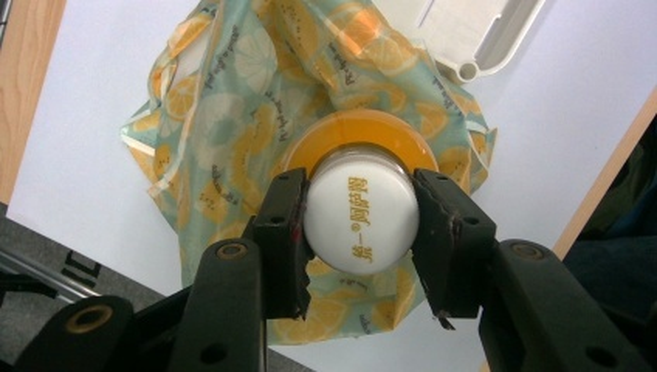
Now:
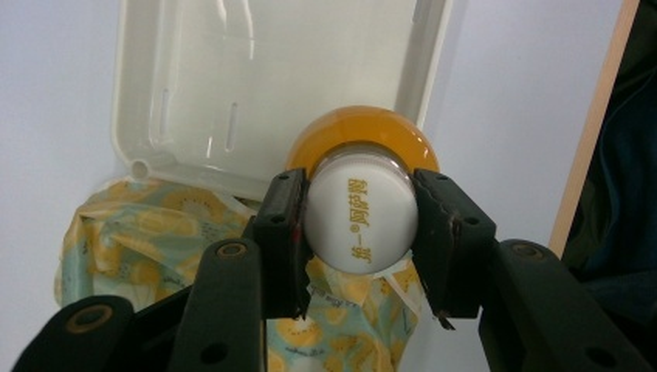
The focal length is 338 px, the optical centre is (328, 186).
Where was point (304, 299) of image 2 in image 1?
on the gripper
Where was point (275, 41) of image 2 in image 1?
out of view
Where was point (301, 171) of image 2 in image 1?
on the gripper
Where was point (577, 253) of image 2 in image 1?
[608, 209]
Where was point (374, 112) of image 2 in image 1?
moved
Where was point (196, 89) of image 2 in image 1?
out of view
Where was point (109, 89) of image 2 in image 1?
out of view
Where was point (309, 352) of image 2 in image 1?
hidden
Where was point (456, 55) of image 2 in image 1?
out of view
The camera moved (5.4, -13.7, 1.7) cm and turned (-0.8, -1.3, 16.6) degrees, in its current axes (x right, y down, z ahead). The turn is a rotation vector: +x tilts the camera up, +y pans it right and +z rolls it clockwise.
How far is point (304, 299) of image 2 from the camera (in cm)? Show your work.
In image 1: it moves with the camera, so can't triangulate
Depth by eye ~ 8.5 cm
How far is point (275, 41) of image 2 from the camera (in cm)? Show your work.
In image 1: out of view, so can't triangulate
Depth by eye ~ 24.2 cm
